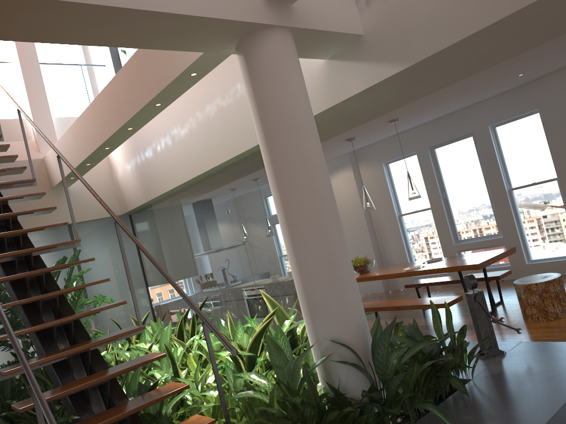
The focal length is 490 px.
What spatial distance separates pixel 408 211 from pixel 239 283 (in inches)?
193

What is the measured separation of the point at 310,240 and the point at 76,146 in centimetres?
336

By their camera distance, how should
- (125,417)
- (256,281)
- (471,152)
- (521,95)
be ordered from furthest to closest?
1. (471,152)
2. (521,95)
3. (256,281)
4. (125,417)

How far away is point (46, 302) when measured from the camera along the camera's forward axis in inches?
127

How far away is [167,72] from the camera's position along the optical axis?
336 cm

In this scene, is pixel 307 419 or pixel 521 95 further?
pixel 521 95

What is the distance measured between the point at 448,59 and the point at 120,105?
2.56 metres

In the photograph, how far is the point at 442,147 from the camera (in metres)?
8.04

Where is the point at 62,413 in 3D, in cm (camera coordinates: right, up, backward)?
(-140, -128, -311)

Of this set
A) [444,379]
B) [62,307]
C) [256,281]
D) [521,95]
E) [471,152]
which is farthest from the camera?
[471,152]

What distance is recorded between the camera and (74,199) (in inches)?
234

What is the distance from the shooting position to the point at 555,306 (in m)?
4.95

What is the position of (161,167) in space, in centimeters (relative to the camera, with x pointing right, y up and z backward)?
(-130, 48, -525)

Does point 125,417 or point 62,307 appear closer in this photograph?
point 125,417

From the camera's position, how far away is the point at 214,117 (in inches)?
171

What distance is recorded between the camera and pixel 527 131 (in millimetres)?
7041

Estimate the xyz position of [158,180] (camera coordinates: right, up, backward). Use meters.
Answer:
(-1.35, 0.34, -5.34)

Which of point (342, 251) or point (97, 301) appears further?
point (97, 301)

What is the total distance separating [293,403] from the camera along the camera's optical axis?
2.42 metres

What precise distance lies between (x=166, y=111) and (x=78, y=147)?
0.94m

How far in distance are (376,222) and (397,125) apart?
126 inches

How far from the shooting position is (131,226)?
6.41 m

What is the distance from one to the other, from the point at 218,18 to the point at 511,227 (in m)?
6.34
